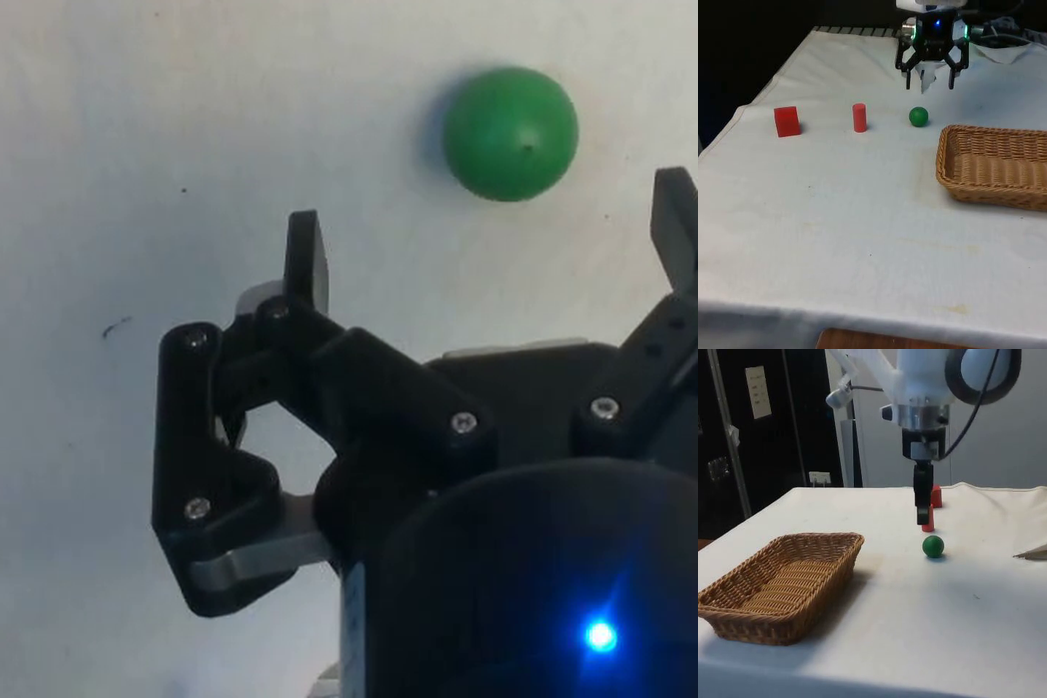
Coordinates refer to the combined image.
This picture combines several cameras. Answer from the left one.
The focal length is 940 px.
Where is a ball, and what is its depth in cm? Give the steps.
Pixel: (510, 132)
Edges: (443, 134), (577, 134)
Size in pixels = 577 - 443 = 134 px
Actual size ~ 4.4 cm
Depth = focal length * actual size / size in pixels = 940 * 4.4 / 134 = 30.9 cm
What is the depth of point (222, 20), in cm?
30.7
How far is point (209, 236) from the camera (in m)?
0.355
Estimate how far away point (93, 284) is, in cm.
36.5
